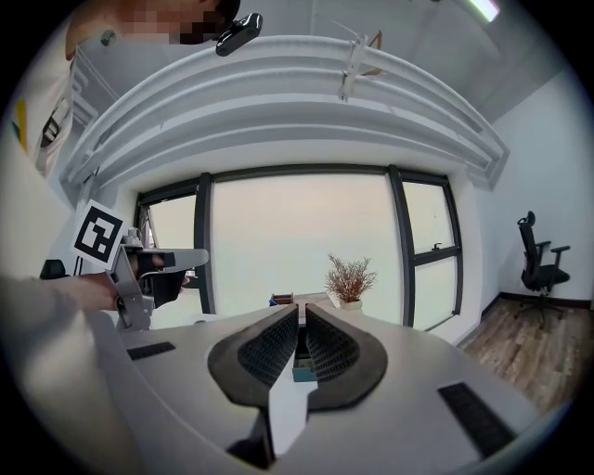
Given 0.6 meters, is point x=350, y=113 nearer the camera than that? Return a boolean. false
Tell me how far it is between point x=343, y=217 and point x=231, y=217. 0.902 meters
I want to know how far point x=269, y=269 is from the camera. 1.019 meters
Estimate the distance that separates point x=333, y=180 and point x=260, y=212. 0.669 meters
How far back from the lens is point x=300, y=198? 1.094 meters
Estimate depth: point x=260, y=212. 1.069 meters
